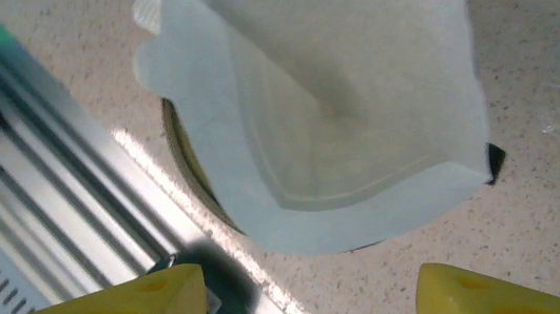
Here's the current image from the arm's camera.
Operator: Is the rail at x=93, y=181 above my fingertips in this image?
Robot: Yes
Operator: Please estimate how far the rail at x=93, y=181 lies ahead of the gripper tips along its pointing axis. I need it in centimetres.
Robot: Around 21.6 centimetres
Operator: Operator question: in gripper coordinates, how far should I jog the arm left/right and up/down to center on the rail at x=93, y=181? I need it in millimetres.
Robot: Left by 176 millimetres, then down by 115 millimetres
